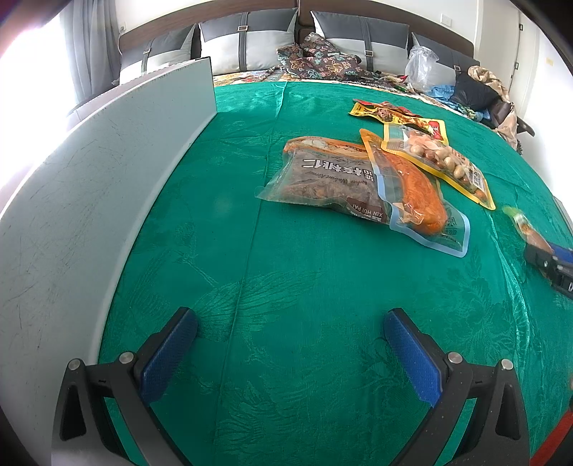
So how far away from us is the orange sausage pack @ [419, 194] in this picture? Roughly 14.5 cm.
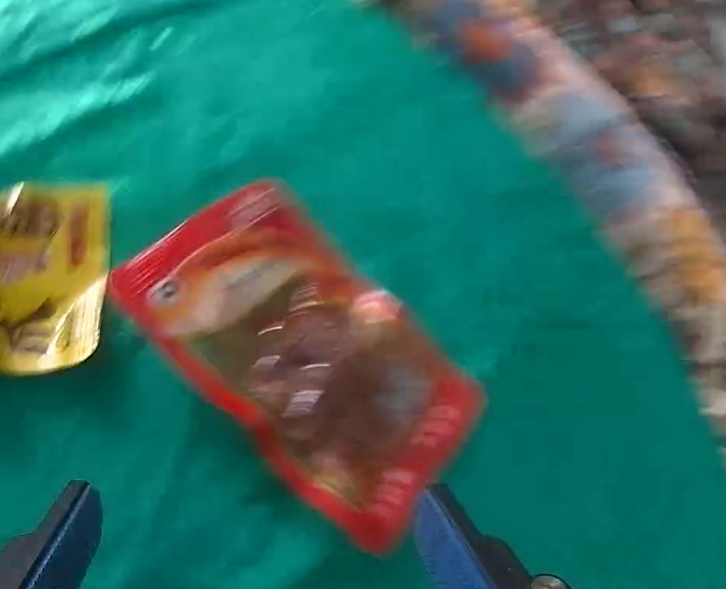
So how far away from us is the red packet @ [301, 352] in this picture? Roughly 15.7 cm.
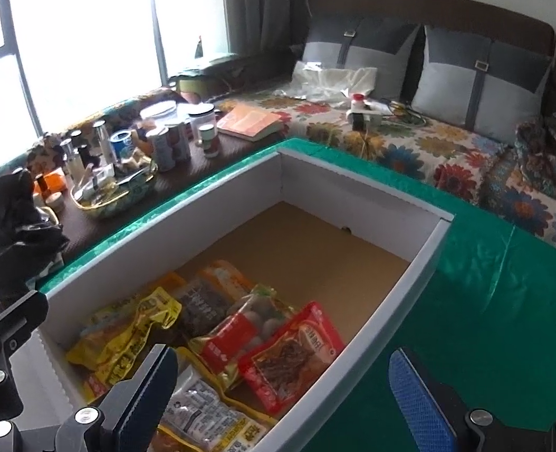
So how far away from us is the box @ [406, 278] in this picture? Roughly 32.9 cm.
